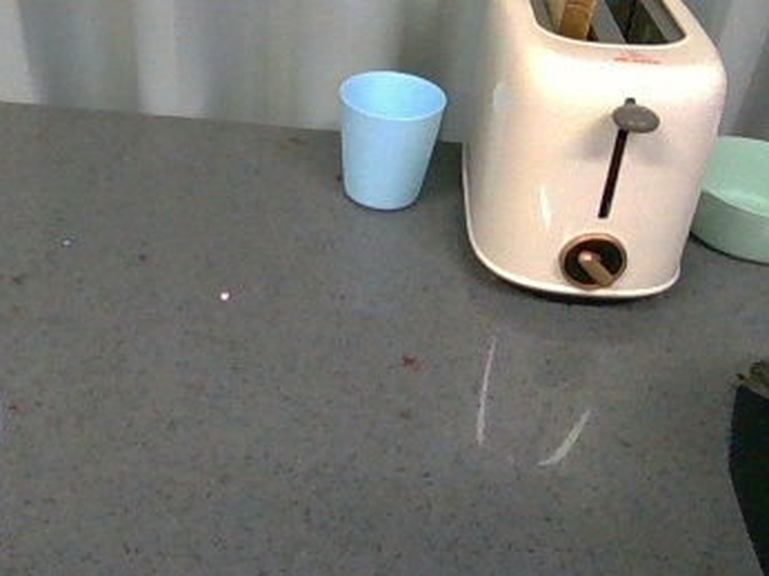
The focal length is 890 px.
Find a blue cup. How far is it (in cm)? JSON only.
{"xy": [392, 150], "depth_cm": 62.5}
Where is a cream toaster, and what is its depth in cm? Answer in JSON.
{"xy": [594, 130], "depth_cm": 49.4}
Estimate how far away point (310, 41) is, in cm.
73.2
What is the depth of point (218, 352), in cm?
51.8
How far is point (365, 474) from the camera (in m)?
0.444
